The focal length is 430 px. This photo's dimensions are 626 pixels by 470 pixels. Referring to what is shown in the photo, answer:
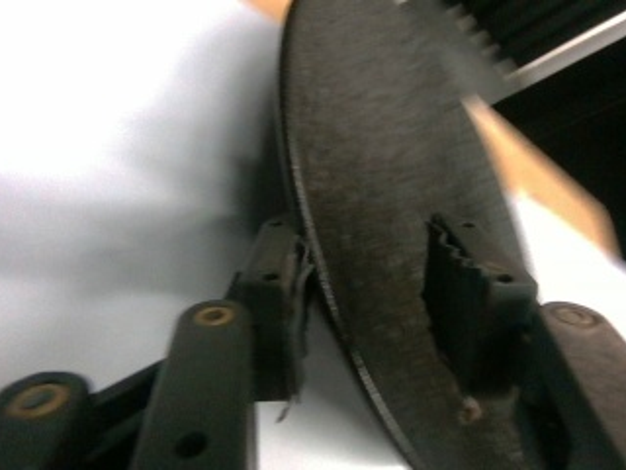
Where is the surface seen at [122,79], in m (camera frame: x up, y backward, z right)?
(0.045, -0.125, -0.055)

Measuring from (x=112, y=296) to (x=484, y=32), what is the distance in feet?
8.411

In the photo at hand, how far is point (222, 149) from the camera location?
0.465 ft

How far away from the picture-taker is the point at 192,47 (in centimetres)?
14.6

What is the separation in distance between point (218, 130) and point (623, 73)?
1.441m

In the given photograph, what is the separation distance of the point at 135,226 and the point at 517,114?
1.440 m

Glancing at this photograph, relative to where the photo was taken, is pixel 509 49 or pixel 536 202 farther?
pixel 509 49

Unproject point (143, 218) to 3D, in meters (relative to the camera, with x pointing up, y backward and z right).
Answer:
(0.004, -0.116, -0.045)

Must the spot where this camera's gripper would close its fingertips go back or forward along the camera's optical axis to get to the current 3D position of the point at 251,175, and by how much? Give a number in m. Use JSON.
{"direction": "forward", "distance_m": 0.034}

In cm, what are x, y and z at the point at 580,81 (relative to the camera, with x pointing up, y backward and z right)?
(45.7, -122.5, 79.5)

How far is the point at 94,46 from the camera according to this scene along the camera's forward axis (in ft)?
0.401

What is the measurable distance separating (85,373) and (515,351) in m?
0.090

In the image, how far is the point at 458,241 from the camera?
3.31 inches

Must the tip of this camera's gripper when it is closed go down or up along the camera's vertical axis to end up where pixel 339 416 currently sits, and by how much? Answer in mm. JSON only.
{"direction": "down", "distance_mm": 54}

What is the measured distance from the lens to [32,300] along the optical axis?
0.094 metres

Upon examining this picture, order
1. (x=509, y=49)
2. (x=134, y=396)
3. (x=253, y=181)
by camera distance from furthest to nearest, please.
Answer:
(x=509, y=49) > (x=253, y=181) > (x=134, y=396)

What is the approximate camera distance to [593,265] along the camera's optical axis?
0.423 meters

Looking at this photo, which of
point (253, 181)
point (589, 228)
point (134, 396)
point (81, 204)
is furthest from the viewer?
point (589, 228)

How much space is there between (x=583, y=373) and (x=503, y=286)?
0.018m

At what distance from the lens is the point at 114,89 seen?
0.122 metres

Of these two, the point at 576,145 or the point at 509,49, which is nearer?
the point at 576,145

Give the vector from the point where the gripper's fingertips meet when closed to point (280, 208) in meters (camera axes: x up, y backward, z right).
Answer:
(0.017, -0.039, -0.025)

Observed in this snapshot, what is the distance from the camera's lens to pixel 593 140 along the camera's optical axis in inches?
48.48

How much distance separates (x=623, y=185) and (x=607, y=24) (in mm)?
1293

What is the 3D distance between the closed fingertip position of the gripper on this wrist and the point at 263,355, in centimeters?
4.6

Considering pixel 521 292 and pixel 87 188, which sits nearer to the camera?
pixel 521 292

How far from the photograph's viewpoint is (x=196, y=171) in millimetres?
132
